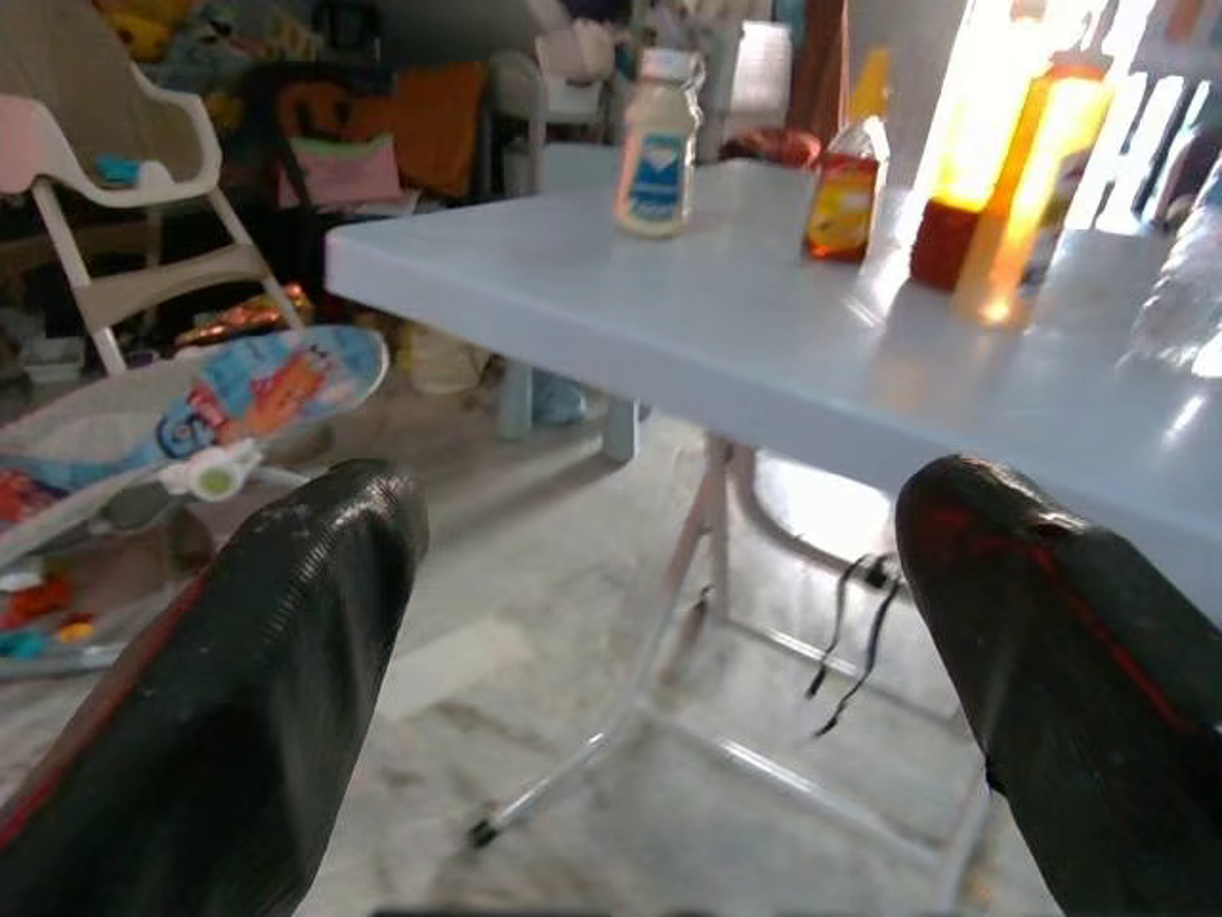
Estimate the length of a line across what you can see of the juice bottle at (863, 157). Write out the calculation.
True span ≈ 4.9 cm
Endpoints: (827, 149), (886, 162)
Span in pixels = √((886 - 827)² + (162 - 149)²) = 60 px
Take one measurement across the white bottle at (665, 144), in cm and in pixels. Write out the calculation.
True span ≈ 5.5 cm
Endpoints: (627, 139), (694, 148)
Span in pixels = √((694 - 627)² + (148 - 139)²) = 68 px
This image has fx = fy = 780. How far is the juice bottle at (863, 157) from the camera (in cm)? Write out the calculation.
Depth = focal length × true span / span in pixels = 780 × 4.9 / 60 = 63.7 cm
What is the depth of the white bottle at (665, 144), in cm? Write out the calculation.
Depth = focal length × true span / span in pixels = 780 × 5.5 / 68 = 63.1 cm
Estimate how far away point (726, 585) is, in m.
1.084
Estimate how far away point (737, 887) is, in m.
0.928
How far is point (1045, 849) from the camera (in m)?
0.074
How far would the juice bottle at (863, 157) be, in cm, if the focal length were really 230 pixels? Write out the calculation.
Depth = focal length × true span / span in pixels = 230 × 4.9 / 60 = 18.8 cm
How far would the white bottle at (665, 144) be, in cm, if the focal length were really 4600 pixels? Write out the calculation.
Depth = focal length × true span / span in pixels = 4600 × 5.5 / 68 = 372.1 cm
